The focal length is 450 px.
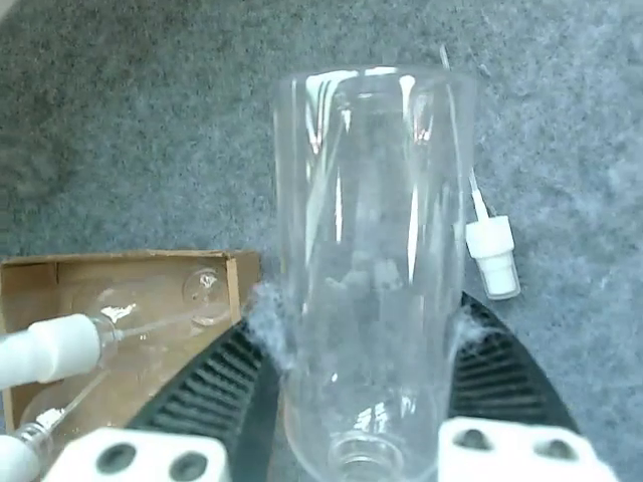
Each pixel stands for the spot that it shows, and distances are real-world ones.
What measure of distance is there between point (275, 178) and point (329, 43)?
81mm

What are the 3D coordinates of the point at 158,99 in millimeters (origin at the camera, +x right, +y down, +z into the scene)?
(-100, -87, 281)

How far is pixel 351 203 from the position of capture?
0.11 m

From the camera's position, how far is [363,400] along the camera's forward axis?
0.397 ft

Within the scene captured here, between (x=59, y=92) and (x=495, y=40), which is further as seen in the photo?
(x=59, y=92)

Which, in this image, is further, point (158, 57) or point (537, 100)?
point (158, 57)

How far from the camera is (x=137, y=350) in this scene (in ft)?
0.96

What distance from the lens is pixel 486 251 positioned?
23.0 centimetres

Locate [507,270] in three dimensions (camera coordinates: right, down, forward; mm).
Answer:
(95, 16, 232)

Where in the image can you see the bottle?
(372, 242)

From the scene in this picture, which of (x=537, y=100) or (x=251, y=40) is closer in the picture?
(x=537, y=100)

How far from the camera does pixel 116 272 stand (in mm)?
292

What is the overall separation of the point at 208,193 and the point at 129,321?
99 millimetres

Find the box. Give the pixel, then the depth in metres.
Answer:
(140,276), 0.288 metres

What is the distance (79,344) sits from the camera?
0.17 metres

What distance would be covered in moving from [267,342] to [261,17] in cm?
22.0

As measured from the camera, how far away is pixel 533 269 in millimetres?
242

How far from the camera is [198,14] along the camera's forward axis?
10.71 inches

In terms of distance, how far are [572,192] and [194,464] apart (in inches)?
9.01
